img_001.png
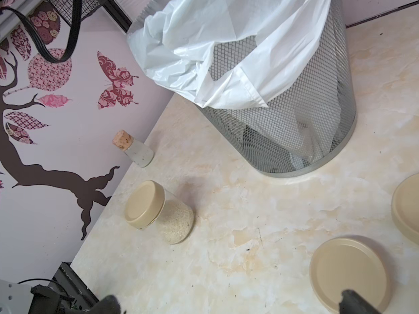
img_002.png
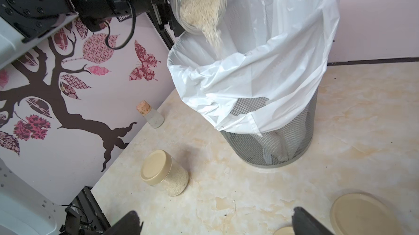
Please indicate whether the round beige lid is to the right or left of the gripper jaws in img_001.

right

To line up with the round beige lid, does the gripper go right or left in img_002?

right

